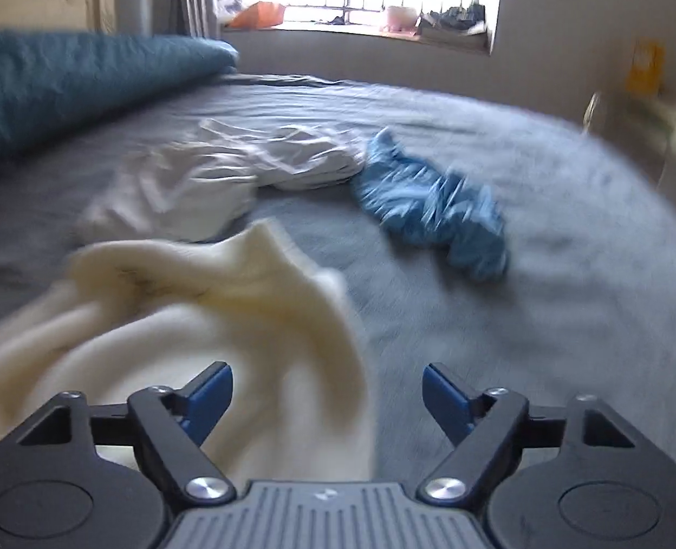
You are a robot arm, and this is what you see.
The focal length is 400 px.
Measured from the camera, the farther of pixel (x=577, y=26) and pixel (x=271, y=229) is pixel (x=577, y=26).
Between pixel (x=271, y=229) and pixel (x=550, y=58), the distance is 186.3 cm.
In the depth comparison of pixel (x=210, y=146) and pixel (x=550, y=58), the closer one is pixel (x=210, y=146).
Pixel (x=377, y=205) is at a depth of 55.3 cm.
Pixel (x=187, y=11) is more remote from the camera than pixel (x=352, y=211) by 98.0 cm.
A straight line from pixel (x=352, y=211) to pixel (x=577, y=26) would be 174.5 cm long.
